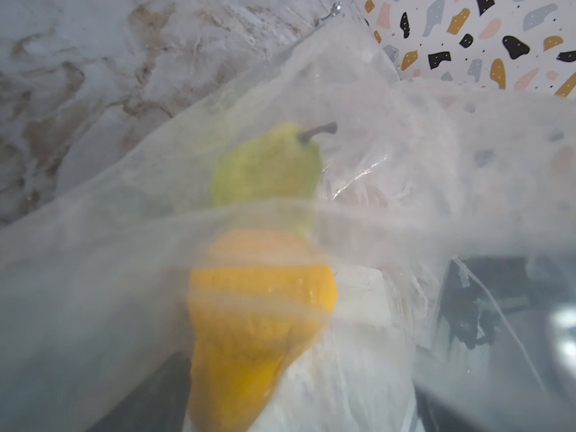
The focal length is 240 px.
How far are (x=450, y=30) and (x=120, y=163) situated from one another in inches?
25.26

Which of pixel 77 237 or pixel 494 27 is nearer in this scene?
pixel 77 237

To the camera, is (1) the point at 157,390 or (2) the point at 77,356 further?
(2) the point at 77,356

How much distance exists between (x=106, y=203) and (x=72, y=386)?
83 millimetres

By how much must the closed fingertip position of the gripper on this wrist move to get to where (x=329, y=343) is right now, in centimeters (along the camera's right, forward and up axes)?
(2.9, 9.7, -4.3)

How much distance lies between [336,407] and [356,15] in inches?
25.10

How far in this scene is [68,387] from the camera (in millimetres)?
108

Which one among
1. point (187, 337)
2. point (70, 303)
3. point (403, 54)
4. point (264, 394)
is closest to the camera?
point (264, 394)

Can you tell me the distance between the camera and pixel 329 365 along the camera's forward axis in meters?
0.184

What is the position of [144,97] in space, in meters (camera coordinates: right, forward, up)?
(-0.099, 0.178, 0.077)

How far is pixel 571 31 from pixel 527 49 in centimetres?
5.5

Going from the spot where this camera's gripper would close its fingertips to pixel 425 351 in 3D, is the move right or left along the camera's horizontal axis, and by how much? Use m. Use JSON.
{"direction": "right", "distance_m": 0.144}

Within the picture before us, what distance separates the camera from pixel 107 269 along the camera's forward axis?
131 mm

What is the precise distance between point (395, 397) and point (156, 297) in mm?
215

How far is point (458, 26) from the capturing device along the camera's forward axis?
0.484 meters

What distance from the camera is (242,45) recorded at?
259 mm

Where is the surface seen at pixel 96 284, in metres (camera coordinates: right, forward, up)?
(-0.096, 0.126, -0.033)

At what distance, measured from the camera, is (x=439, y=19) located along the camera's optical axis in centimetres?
49.6

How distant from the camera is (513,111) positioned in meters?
0.445

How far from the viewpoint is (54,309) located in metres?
0.115

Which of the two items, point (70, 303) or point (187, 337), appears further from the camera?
point (187, 337)

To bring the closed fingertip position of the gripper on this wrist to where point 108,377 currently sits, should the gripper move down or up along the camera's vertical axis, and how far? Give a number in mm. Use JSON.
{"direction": "down", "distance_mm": 18}

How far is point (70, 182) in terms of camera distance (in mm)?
136

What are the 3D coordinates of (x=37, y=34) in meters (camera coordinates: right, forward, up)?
(-0.146, 0.154, 0.100)

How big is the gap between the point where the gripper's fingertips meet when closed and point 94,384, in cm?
9.7

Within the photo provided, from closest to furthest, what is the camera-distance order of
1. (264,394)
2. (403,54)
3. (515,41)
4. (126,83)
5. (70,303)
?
1. (264,394)
2. (70,303)
3. (126,83)
4. (515,41)
5. (403,54)

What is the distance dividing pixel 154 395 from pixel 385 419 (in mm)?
203
